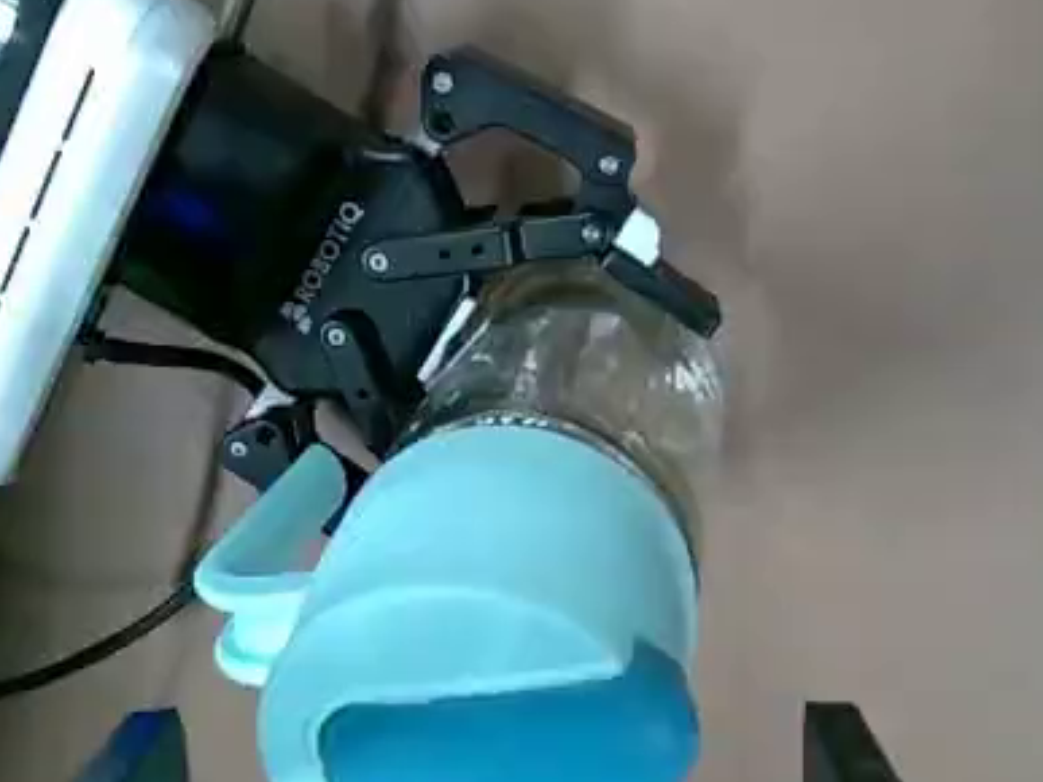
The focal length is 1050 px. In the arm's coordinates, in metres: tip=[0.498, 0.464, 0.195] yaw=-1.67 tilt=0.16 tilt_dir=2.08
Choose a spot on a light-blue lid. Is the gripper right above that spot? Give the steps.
Light-blue lid: at (481, 683)
Where the gripper would land: (504, 715)
Offset right in the image ≈ 0.000 m
Offset up in the image ≈ 0.013 m
Image right, in the arm's axes = (cos(yaw), sin(yaw)) = (cos(-1.67), sin(-1.67)) = (-0.099, -0.995)
Image up, in the arm's axes = (-sin(yaw), cos(yaw)) = (0.995, -0.099)
Move = offset right × image right + offset up × image up = 0.000 × (-0.099, -0.995) + 0.013 × (0.995, -0.099) = (0.013, -0.001) m
New position = tip + move = (0.498, 0.464) + (0.013, -0.001) = (0.511, 0.463) m
Distance to move = √(0.013² + (-0.001)²) = 0.013 m
Lined up (within 0.02 m)? 0.013 < 0.02, so yes
